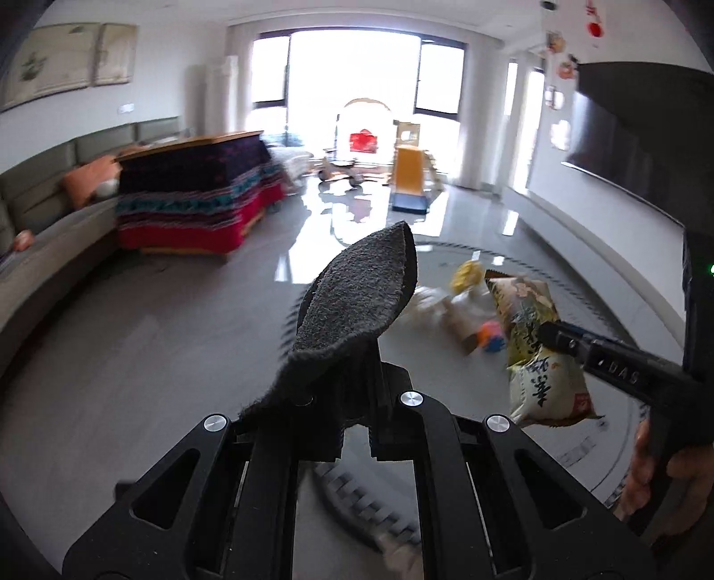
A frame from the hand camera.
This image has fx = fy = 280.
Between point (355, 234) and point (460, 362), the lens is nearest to point (460, 362).
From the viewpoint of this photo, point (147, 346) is 0.83 metres away.
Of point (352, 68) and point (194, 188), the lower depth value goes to point (194, 188).
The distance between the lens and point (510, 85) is 2.46 metres.
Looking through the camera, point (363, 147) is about 2.95 metres away.
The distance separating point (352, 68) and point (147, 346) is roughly 3.70 metres.
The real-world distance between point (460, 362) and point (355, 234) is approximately 1.50 metres.
